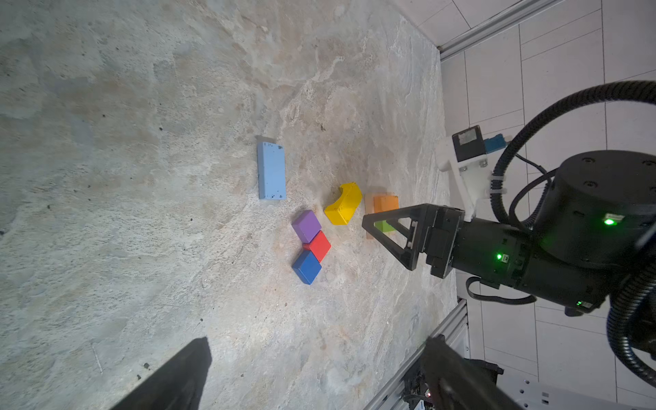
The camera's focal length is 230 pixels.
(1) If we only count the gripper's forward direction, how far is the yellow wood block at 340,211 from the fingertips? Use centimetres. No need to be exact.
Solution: About 23 centimetres.
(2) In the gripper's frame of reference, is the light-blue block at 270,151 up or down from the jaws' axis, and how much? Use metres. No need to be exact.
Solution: 0.03 metres up.
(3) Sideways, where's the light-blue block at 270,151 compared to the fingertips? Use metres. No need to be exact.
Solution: 0.05 metres left.
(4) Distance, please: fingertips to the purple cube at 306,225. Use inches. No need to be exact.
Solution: About 8 inches.
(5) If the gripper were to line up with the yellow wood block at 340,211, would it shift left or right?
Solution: Right.
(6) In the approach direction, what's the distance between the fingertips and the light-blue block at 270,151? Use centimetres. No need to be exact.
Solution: About 21 centimetres.
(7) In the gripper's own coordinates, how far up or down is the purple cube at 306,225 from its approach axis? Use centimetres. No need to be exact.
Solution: 5 centimetres down.
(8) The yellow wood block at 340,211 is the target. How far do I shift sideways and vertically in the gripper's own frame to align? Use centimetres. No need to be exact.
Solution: 4 centimetres right, 5 centimetres down.
